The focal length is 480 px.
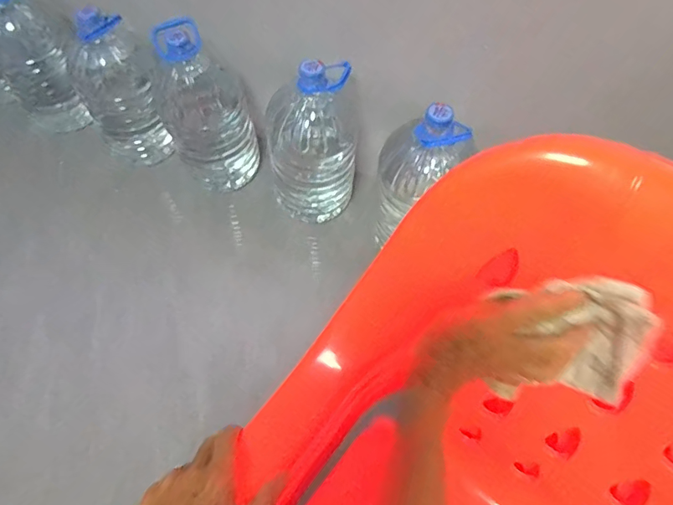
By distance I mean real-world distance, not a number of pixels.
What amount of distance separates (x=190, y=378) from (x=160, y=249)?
1.483 feet

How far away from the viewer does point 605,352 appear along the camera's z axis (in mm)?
391

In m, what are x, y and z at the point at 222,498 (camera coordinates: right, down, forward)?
(-0.087, 0.187, 0.369)

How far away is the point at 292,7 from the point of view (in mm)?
1272

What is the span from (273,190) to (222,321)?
41.0 centimetres

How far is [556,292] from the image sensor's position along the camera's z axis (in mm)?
384

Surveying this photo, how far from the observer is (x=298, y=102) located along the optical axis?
1108mm

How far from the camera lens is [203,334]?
135.4 cm

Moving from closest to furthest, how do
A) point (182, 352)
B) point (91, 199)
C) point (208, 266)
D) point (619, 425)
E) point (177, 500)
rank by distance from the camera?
point (177, 500) < point (619, 425) < point (182, 352) < point (208, 266) < point (91, 199)

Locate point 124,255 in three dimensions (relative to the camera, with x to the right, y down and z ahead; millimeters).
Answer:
(-683, 7, 1539)

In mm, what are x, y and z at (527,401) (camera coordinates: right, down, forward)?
(202, 157, 512)

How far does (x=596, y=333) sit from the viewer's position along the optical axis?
1.289ft

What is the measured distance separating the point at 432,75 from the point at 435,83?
22 millimetres

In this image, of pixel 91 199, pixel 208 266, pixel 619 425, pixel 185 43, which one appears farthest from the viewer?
pixel 91 199

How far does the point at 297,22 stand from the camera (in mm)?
1297

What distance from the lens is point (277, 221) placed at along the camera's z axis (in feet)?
4.73

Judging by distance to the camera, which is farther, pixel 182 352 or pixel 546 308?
pixel 182 352

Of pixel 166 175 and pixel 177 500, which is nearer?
pixel 177 500

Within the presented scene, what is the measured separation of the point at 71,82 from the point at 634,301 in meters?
1.54

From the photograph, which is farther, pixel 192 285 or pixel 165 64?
pixel 192 285

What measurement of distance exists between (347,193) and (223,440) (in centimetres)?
103.6

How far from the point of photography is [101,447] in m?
1.21

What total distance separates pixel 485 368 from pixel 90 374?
1.26 meters
